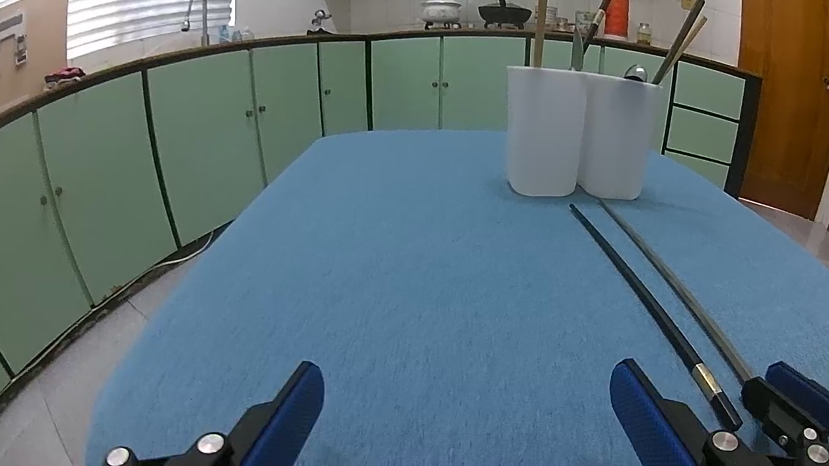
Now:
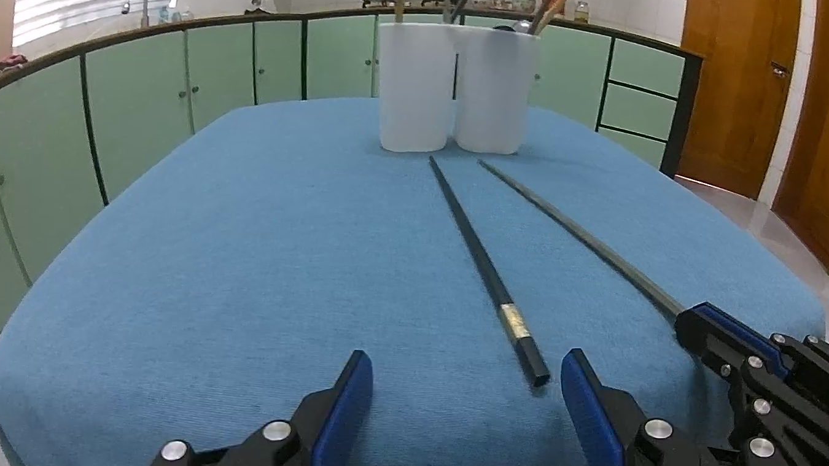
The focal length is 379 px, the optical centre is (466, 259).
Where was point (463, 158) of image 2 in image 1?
[593, 204]
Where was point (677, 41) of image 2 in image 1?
[735, 59]
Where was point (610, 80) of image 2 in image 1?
[674, 103]
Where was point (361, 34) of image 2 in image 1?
[427, 56]
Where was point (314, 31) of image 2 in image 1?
[378, 52]
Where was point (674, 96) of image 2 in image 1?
[736, 118]
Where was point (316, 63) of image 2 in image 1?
[381, 84]
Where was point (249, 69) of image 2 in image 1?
[315, 89]
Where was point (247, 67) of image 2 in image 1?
[313, 88]
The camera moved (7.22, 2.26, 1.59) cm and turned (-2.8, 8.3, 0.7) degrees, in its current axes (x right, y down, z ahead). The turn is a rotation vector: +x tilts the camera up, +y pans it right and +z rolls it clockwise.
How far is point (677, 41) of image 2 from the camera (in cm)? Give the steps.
In image 1: (735, 59)
Lens distortion: too large to triangulate
Depth ≈ 173.6 cm
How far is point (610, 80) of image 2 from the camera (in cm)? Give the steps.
In image 1: (674, 103)
Lens distortion: too large to triangulate
Depth ≈ 155.0 cm
